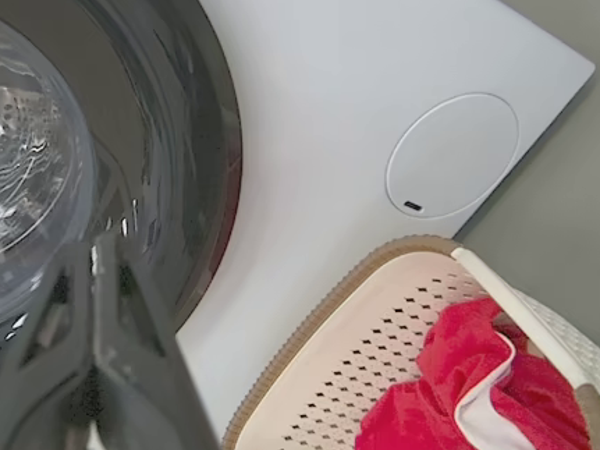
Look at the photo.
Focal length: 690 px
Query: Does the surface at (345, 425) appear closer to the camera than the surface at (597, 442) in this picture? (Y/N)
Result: N
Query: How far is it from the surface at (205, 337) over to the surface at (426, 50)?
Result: I'd say 30.2 cm.
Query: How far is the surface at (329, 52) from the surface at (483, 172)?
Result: Somewhere around 20.4 cm.
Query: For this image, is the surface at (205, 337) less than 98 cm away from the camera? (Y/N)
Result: Y
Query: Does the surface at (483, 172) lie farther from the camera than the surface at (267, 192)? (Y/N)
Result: Y
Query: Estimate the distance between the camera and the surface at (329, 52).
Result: Looks like 54.6 cm.
